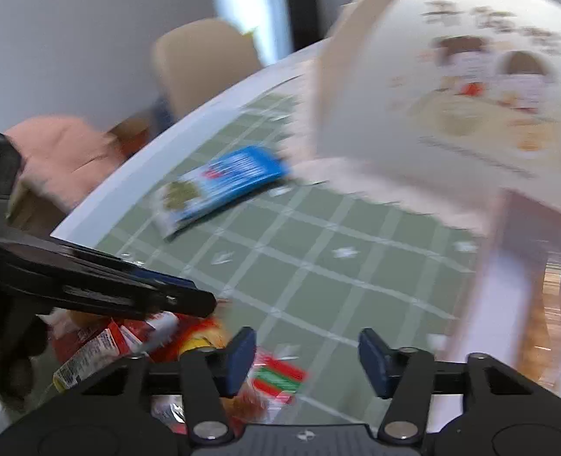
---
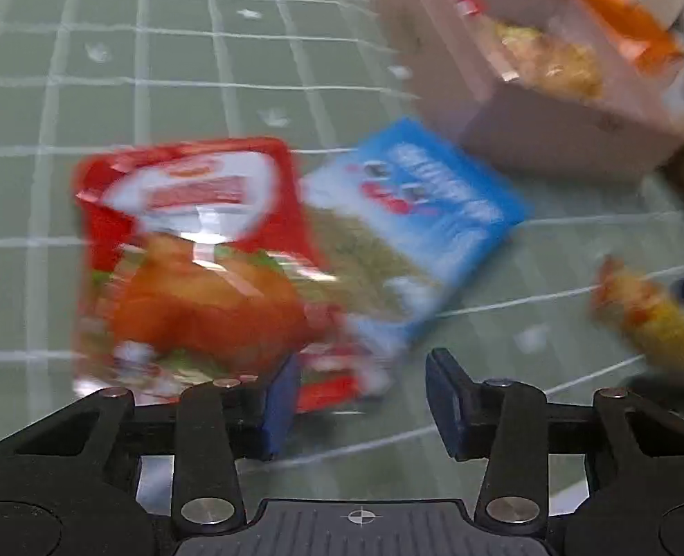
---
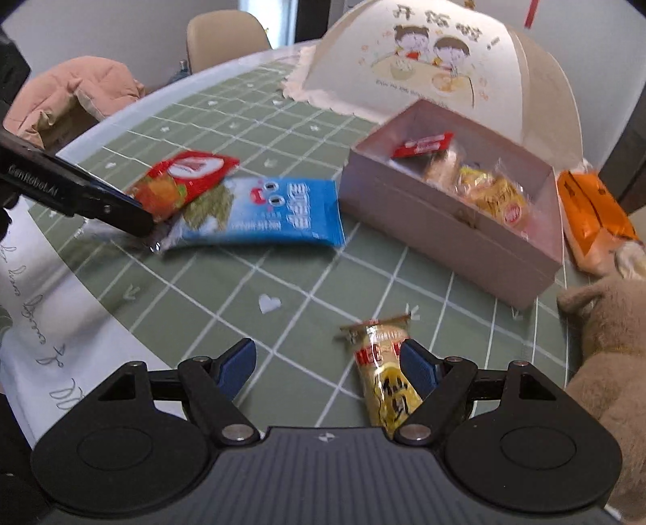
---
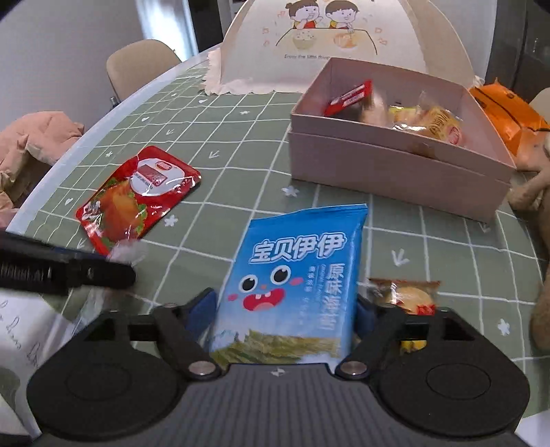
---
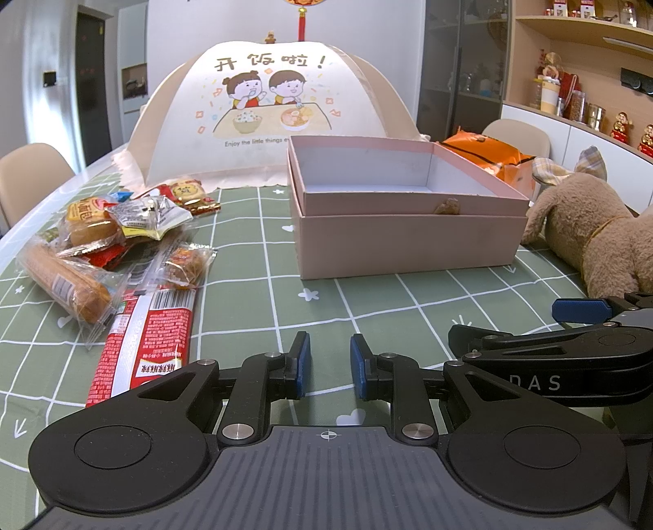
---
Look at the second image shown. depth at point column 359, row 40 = 0.336 m
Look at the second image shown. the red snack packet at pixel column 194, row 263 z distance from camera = 0.175 m
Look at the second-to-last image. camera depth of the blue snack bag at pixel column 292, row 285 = 0.127 m
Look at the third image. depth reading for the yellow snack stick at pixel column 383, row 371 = 0.169 m
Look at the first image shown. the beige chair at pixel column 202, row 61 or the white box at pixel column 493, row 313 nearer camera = the white box
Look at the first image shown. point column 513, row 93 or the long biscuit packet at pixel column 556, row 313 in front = the long biscuit packet at pixel column 556, row 313
